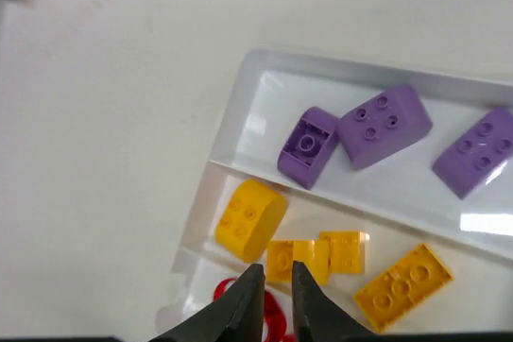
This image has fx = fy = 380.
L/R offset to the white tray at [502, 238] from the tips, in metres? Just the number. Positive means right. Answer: 0.151
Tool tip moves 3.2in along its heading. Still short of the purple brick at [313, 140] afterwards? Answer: yes
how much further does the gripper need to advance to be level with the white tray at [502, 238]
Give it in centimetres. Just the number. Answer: 7.3
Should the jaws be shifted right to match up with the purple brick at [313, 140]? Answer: yes
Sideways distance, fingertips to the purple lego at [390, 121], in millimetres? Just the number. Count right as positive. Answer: 74
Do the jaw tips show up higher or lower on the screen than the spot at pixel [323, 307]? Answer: higher
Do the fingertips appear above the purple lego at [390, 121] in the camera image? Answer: no
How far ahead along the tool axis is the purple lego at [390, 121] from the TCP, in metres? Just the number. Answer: 0.135
